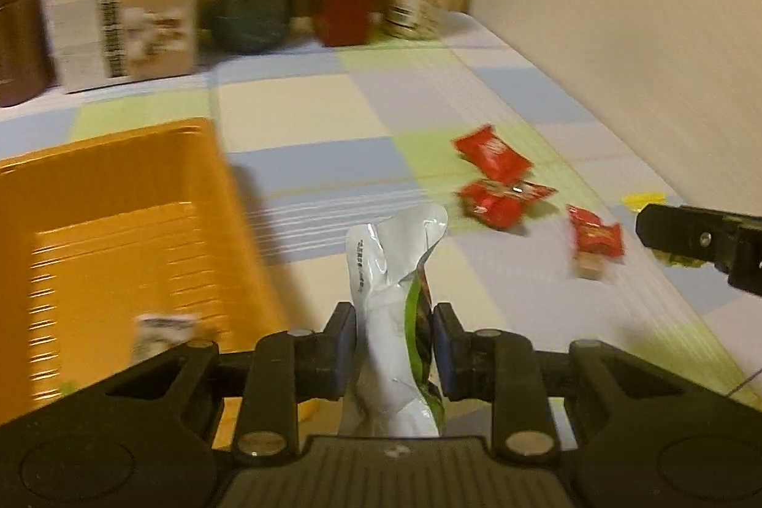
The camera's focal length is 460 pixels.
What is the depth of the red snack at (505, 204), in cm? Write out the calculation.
Physical size ~ 3.5 cm
Endpoints: (504, 229), (507, 186)
Apparent size = sqrt((507 - 504)**2 + (229 - 186)**2) = 43 px
Depth = focal length * physical size / apparent size = 460 * 3.5 / 43 = 37.4 cm
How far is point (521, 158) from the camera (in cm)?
43.0
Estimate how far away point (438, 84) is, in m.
0.569
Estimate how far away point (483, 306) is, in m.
0.320
